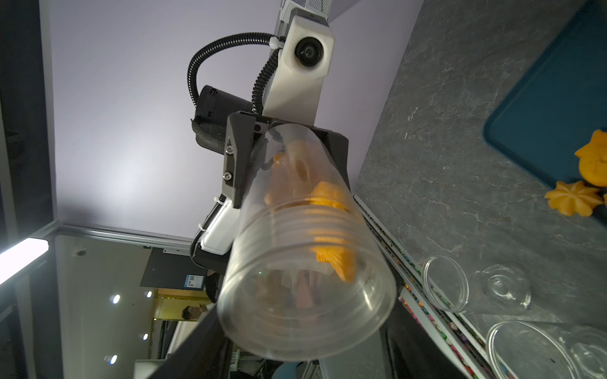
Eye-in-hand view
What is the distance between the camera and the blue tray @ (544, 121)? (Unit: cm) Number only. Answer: 30.0
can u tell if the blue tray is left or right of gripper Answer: right
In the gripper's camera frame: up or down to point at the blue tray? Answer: up
